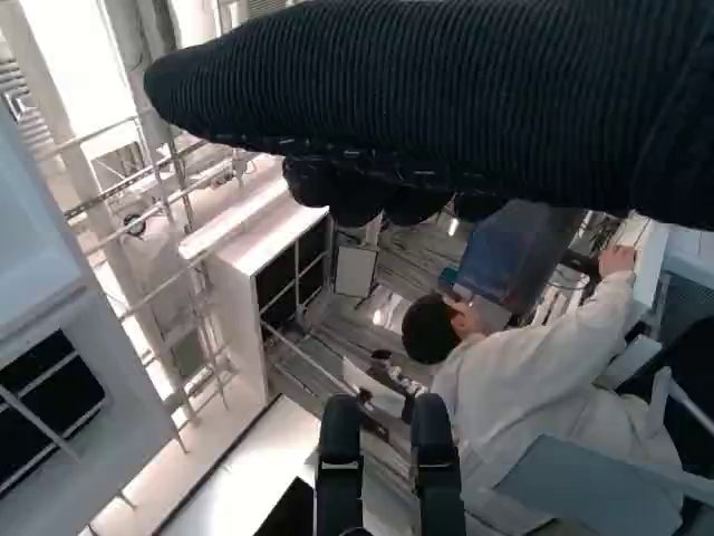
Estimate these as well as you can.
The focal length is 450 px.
Question: Taking depth into account, what's the distance between pixel x=462, y=145 and pixel x=558, y=375, in centimeters? Answer in JSON.
Answer: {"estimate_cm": 90.9}

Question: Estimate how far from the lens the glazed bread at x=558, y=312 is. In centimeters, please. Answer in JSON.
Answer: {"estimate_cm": null}

